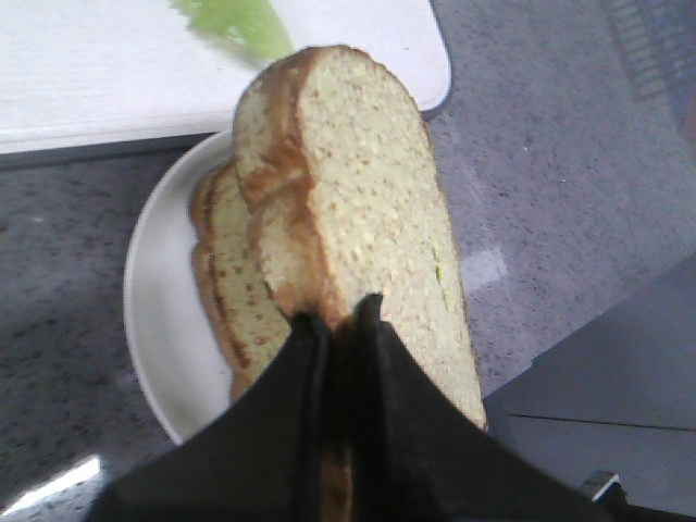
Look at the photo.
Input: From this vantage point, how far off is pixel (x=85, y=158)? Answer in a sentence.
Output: Relative to the camera, pixel (x=85, y=158) sits at a depth of 9.0 in.
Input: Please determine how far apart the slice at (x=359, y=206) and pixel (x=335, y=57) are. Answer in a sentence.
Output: Going straight from the slice at (x=359, y=206) to pixel (x=335, y=57) covers 1.6 in.
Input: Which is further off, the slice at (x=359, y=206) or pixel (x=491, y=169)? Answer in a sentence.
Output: Depth comparison of the slice at (x=359, y=206) and pixel (x=491, y=169): the farther is pixel (x=491, y=169).
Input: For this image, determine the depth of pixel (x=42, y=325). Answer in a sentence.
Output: Pixel (x=42, y=325) lies at roughly 8.3 in from the camera.
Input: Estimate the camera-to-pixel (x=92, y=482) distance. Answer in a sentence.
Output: The z-distance from the camera to pixel (x=92, y=482) is 8.2 in.
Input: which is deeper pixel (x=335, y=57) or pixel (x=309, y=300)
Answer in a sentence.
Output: As for pixel (x=335, y=57) and pixel (x=309, y=300), the farther away is pixel (x=335, y=57).
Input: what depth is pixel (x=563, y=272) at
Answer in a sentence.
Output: The estimated depth of pixel (x=563, y=272) from the camera is 15.9 in.
